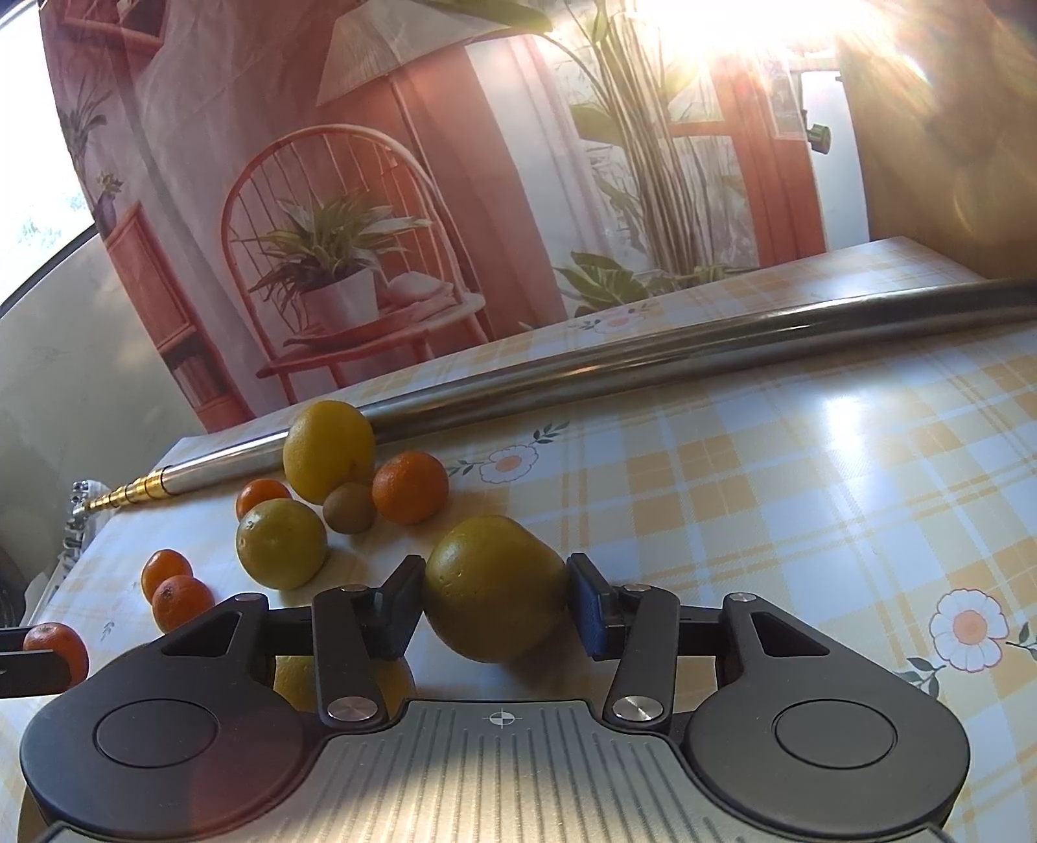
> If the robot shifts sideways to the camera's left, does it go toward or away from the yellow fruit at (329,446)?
toward
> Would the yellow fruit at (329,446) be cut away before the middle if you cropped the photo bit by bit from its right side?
no
